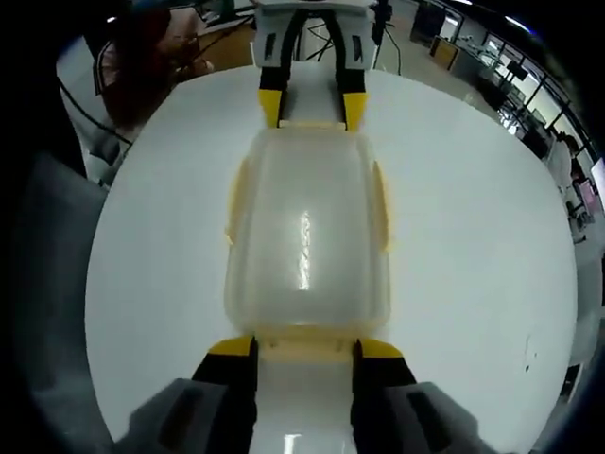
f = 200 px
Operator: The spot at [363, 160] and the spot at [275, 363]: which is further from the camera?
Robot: spot at [363, 160]
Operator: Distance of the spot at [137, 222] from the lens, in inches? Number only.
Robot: 6
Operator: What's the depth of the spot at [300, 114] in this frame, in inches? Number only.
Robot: 8
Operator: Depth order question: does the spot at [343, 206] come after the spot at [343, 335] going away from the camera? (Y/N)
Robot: Y
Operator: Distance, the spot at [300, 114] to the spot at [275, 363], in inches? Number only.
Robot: 9
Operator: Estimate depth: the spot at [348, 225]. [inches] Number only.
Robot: 5
